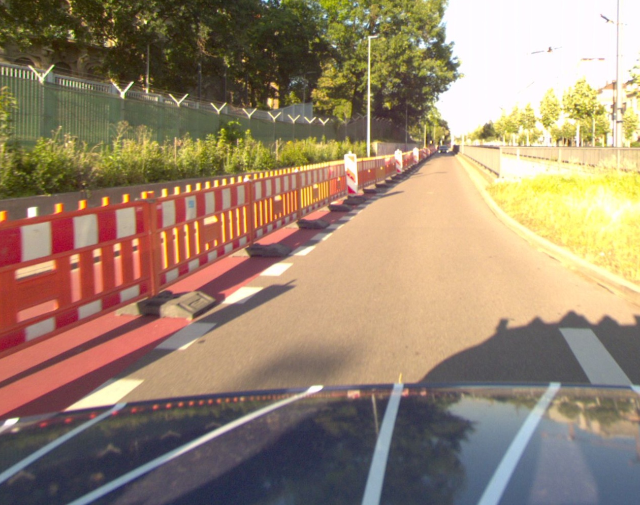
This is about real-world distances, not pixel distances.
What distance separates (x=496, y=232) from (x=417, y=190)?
7.93m

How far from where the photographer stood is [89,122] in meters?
12.7

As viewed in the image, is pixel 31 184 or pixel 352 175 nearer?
pixel 31 184

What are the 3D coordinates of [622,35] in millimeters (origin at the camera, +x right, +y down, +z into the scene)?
(14398, -10041, 18435)

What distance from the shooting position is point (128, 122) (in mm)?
14006

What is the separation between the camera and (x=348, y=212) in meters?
10.9

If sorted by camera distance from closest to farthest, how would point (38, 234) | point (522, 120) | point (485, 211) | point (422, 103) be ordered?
1. point (38, 234)
2. point (485, 211)
3. point (522, 120)
4. point (422, 103)

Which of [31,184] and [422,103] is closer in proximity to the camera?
[31,184]

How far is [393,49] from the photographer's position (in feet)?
124

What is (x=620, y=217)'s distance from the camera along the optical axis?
8.11 metres

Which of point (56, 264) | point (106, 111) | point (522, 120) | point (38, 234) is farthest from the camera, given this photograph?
point (522, 120)

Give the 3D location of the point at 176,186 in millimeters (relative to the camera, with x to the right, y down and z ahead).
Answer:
(-3153, -1553, 11127)

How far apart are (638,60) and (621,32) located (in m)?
4.06

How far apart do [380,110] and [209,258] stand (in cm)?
5457

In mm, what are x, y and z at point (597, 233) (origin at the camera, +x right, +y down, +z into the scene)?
(4593, -242, 7111)

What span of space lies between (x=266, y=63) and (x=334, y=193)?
28.6 metres

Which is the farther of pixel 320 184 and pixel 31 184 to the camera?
pixel 320 184

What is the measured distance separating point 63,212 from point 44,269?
5.19 m

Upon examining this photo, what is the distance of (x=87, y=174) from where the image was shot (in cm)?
907

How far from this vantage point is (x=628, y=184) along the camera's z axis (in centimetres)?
1120

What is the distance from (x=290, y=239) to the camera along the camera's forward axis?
8.61 meters

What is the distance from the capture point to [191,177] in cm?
1177

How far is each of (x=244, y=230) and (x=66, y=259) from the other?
2.79 m
